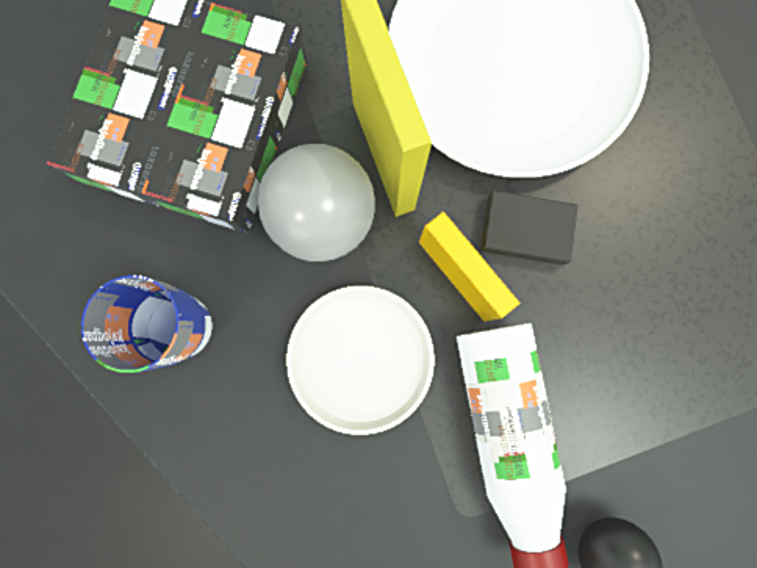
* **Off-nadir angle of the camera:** 7 deg
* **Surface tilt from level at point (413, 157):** 90 deg
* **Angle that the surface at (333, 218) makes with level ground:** 38 deg
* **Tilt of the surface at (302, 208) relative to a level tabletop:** 22 deg
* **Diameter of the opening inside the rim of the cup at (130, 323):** 5 cm
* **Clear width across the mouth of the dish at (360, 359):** 8 cm
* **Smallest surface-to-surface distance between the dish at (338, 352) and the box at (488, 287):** 3 cm
